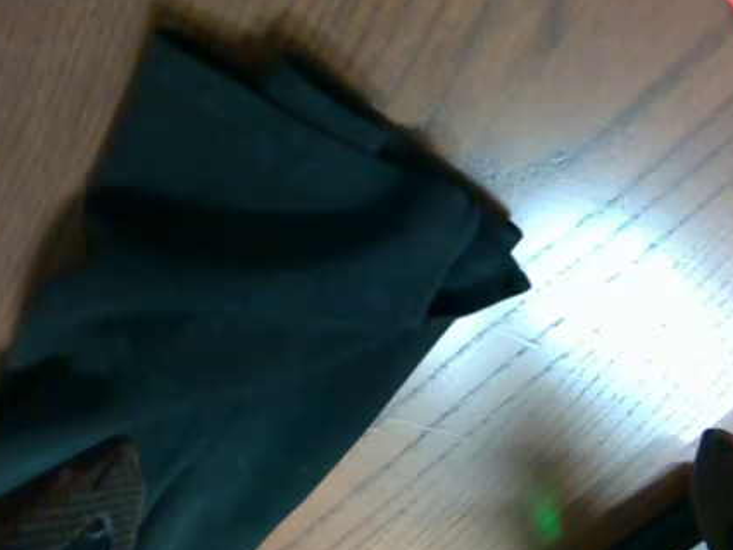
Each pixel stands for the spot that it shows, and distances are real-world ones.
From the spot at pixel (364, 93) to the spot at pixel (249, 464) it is 17.9 cm.
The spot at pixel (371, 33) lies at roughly 18.4 cm from the camera.
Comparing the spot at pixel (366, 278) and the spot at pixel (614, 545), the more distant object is the spot at pixel (614, 545).
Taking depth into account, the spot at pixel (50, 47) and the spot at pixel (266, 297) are 10.9 cm apart.
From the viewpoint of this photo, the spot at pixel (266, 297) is 21.7 cm away.
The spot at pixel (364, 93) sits 19.3 cm from the camera.
